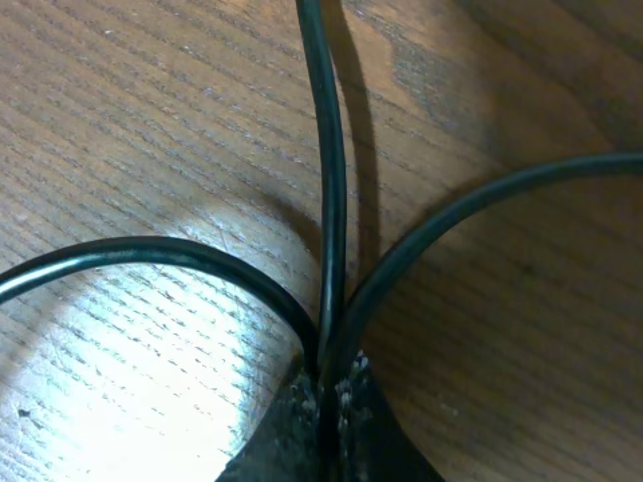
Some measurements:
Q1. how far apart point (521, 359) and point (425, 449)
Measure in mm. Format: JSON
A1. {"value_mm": 30}

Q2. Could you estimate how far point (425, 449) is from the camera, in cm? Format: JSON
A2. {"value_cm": 9.9}

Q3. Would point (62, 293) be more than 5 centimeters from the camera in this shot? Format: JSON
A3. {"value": true}

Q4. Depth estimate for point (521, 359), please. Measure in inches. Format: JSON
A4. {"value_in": 3.8}

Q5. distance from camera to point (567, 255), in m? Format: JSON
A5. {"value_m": 0.095}

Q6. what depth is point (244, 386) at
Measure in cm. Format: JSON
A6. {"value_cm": 10.0}

